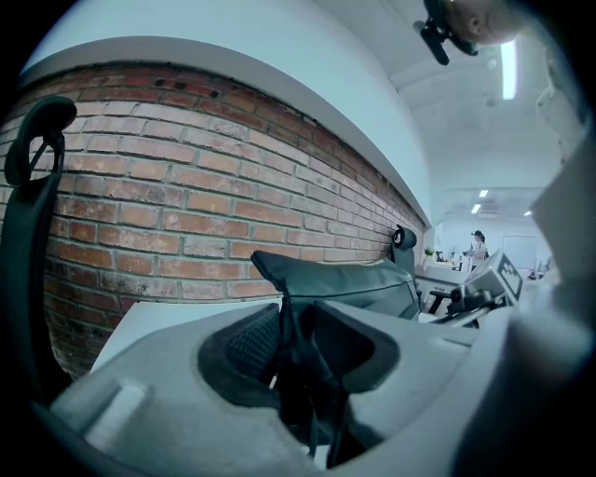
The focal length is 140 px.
What's the z-distance of pixel (399, 296) from the camera (meters)?
Answer: In this image, the depth of pixel (399, 296) is roughly 0.16 m.
Find the brick wall and give the pixel. Answer "can't see it" if you can't see it.
Answer: (169, 204)
